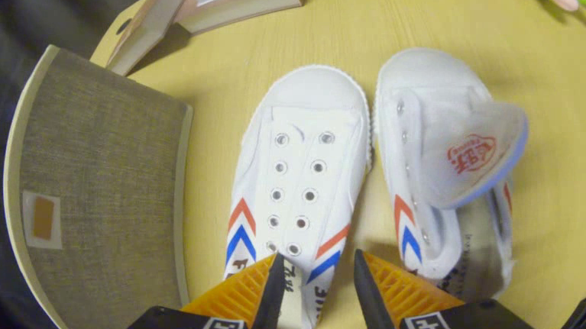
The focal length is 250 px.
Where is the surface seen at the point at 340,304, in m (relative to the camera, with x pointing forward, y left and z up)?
(0.157, -0.031, -0.120)

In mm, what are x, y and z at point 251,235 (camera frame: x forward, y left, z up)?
(160, 28, -54)

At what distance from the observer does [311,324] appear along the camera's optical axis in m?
0.136

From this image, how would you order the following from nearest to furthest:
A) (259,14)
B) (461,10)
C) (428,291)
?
1. (428,291)
2. (461,10)
3. (259,14)

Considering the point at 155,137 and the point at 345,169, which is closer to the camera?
the point at 345,169

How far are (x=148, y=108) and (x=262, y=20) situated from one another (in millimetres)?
172

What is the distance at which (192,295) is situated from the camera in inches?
8.18

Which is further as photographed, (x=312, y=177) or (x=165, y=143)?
(x=165, y=143)

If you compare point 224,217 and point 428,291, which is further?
point 224,217

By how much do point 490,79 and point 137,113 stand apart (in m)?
0.298

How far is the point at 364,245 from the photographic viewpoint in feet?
0.528

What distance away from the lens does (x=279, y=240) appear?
0.493 ft

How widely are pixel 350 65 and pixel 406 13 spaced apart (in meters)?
0.099

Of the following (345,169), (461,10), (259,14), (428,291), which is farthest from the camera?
(259,14)

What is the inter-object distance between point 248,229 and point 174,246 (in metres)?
0.115

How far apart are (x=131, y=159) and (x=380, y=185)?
0.197 m

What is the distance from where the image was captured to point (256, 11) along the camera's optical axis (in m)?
0.239

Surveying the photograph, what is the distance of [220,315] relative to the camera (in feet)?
0.262

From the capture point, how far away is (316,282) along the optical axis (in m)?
0.138

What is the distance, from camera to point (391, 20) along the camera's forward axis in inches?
7.56

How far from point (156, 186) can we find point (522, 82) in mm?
343

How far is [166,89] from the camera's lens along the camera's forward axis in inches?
10.98

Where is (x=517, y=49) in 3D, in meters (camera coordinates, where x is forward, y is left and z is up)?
(0.137, -0.207, 0.127)
